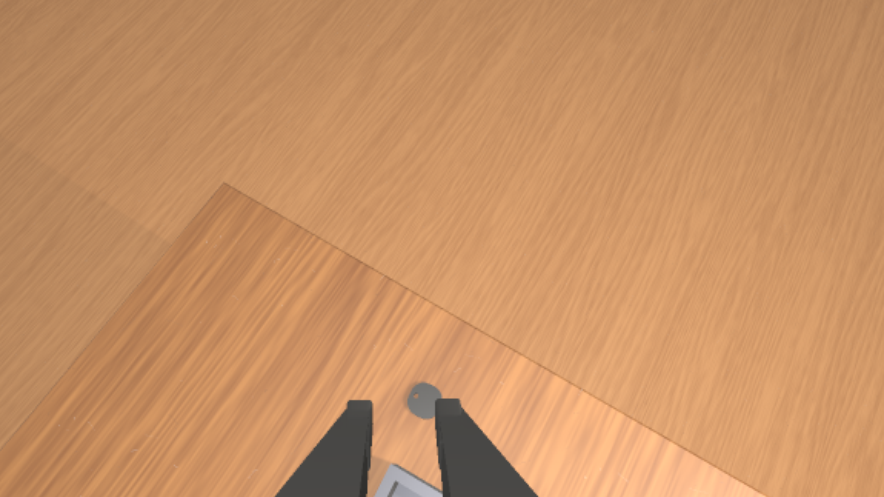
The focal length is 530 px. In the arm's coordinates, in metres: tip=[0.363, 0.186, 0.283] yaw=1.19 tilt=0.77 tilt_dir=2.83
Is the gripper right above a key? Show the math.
Key: at (423, 400)
Where the gripper would land, going straight down: (429, 446)
Offset right in the image ≈ -0.004 m
Offset up in the image ≈ 0.034 m
Image right, in the arm's axes = (cos(yaw), sin(yaw)) = (cos(1.19), sin(1.19)) = (0.372, 0.928)
Image up, in the arm's axes = (-sin(yaw), cos(yaw)) = (-0.928, 0.372)
Move = offset right × image right + offset up × image up = -0.004 × (0.372, 0.928) + 0.034 × (-0.928, 0.372) = (-0.033, 0.009) m
Target = tip + move = (0.363, 0.186) + (-0.033, 0.009) = (0.330, 0.195) m
Distance to move = √((-0.033)² + 0.009²) = 0.034 m
Lined up (within 0.02 m)? 0.034 ≥ 0.02, so no
